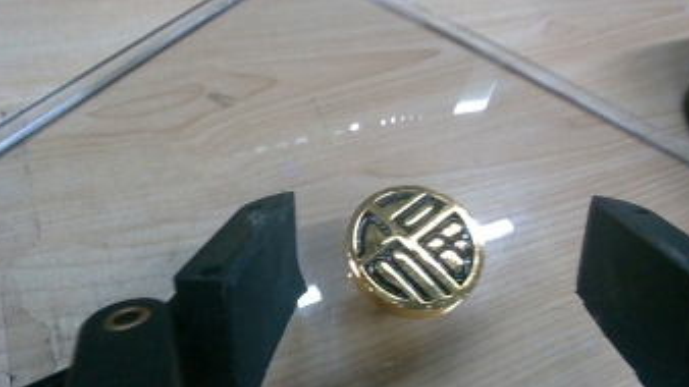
the round gold knob distance from lens: 10 centimetres
width (the round gold knob): 3 centimetres
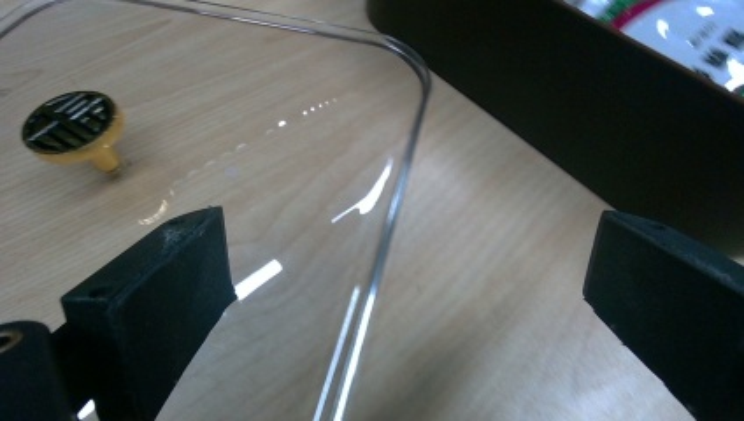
the brass knob distance from lens: 14 centimetres
width (the brass knob): 3 centimetres
